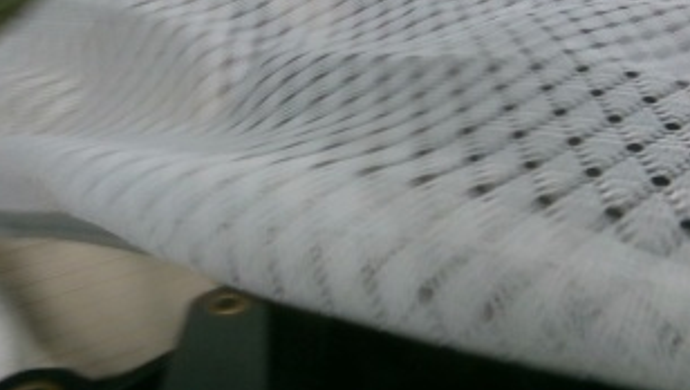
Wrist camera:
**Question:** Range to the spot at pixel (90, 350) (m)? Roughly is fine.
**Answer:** Looking through the camera, the spot at pixel (90, 350) is about 0.15 m away.

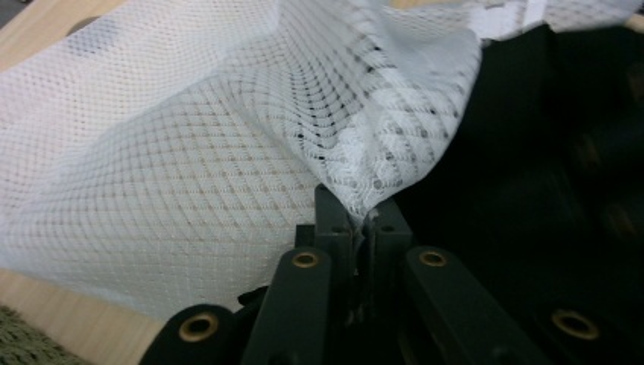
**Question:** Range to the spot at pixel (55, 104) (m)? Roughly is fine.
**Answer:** Looking through the camera, the spot at pixel (55, 104) is about 0.29 m away.

